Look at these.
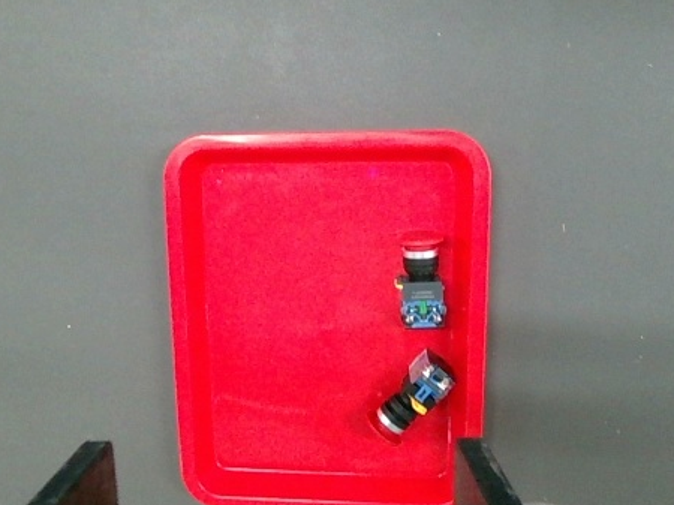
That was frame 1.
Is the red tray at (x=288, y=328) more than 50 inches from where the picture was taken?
no
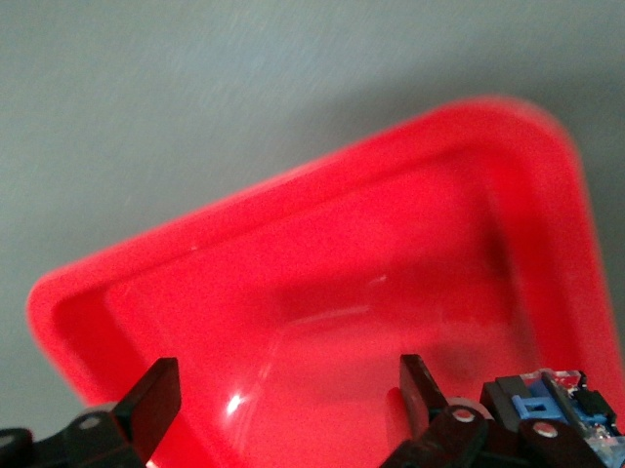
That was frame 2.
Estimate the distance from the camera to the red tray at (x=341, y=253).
7.3 inches
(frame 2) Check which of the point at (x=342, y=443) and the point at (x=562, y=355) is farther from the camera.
the point at (x=342, y=443)
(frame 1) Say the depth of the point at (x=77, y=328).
20.9 inches
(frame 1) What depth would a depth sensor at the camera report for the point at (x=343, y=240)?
19.7 inches
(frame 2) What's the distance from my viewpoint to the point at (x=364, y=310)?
7.7 inches
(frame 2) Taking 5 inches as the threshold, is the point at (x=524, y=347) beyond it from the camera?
yes
